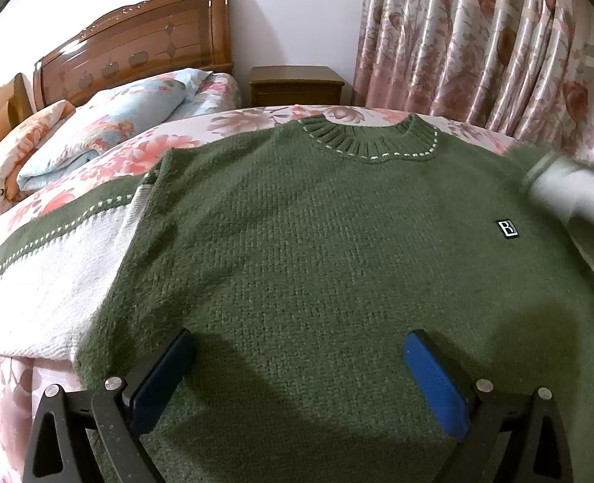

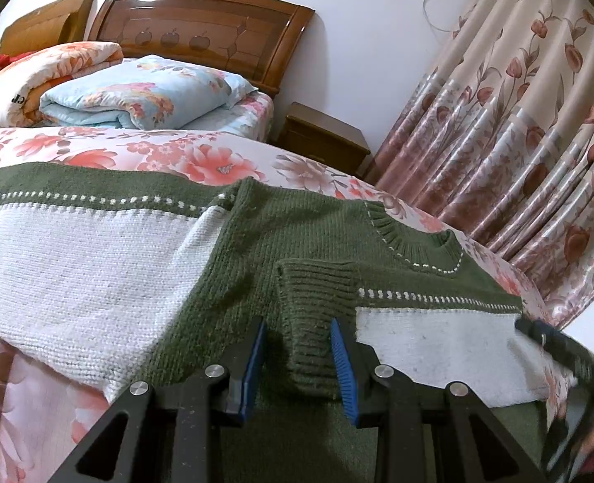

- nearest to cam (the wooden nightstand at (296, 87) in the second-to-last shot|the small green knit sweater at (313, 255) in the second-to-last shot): the small green knit sweater
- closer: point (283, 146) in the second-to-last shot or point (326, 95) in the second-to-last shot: point (283, 146) in the second-to-last shot
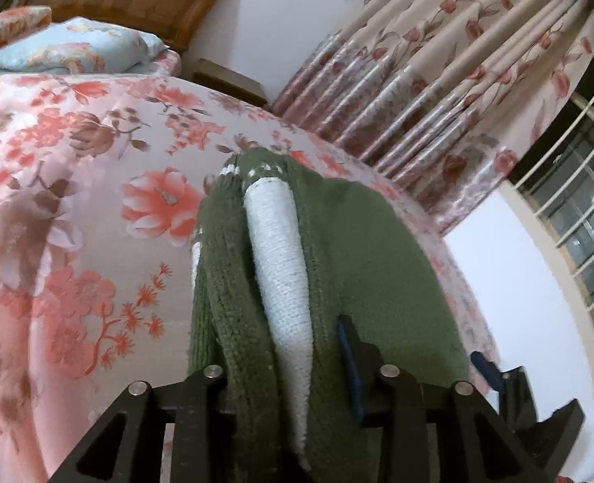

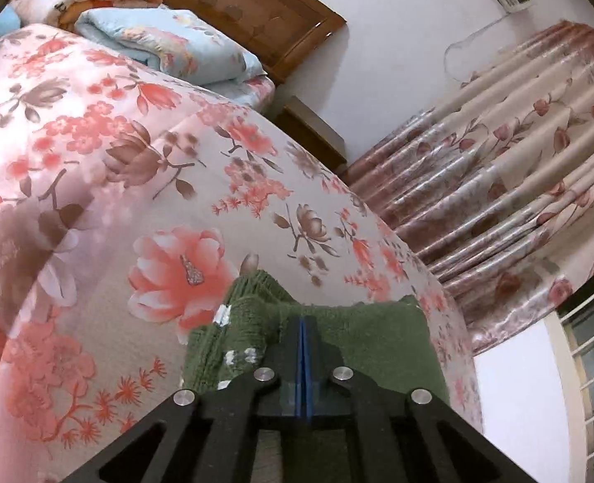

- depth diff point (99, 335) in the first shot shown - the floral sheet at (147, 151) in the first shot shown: -13.7 cm
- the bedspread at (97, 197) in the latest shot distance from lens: 12.3 cm
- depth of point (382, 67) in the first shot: 90.4 cm
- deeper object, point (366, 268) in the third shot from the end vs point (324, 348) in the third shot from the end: point (366, 268) in the third shot from the end
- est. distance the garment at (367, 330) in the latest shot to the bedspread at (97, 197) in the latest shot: 19.0 cm
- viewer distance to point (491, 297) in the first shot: 12.0 cm
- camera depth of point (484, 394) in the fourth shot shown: 46.0 cm
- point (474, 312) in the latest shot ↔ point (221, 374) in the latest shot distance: 81.0 cm
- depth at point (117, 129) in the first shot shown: 50.2 cm
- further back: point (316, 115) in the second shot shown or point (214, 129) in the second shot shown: point (316, 115) in the second shot shown
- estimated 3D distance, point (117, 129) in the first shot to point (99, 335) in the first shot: 65.4 cm
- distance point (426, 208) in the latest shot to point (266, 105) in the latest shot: 90.0 cm
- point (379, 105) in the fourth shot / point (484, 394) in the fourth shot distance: 161.7 cm
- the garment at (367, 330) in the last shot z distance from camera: 14.8 cm
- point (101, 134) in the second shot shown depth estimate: 20.6 cm
